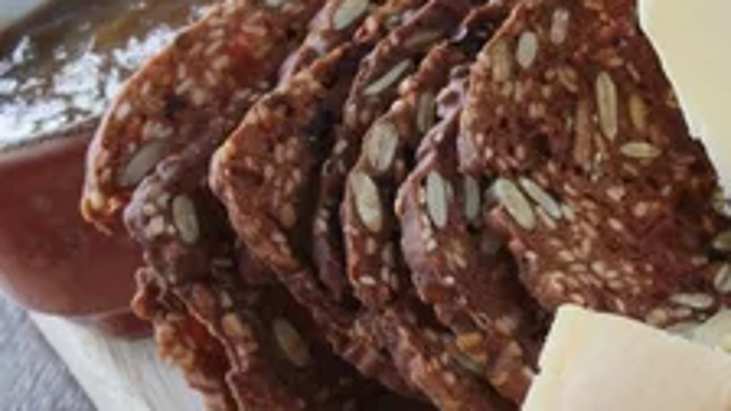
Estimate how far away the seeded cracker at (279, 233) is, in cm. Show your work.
Opposite edges: (314, 32), (357, 372)
Real size ≈ 5.0 cm
Apparent size = √((357 − 314)² + (372 − 32)²) = 343 px
Focal length ≈ 3050 px
Distance = focal length × real size ÷ apparent size = 3050 × 5.0 ÷ 343 = 44.5 cm
